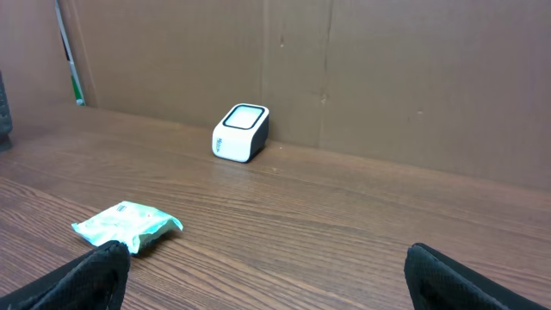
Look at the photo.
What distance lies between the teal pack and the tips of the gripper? 0.309 m from the fingertips.
